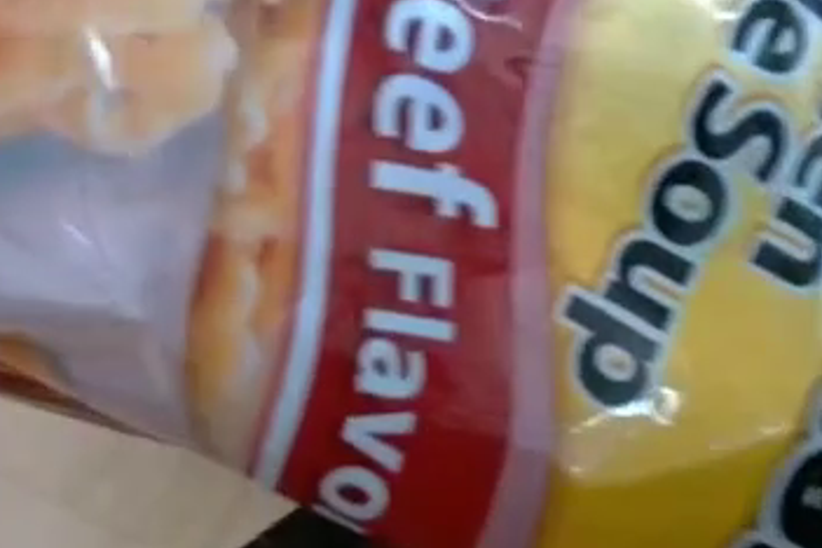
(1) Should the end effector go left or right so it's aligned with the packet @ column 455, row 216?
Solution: left
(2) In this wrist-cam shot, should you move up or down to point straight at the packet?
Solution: up
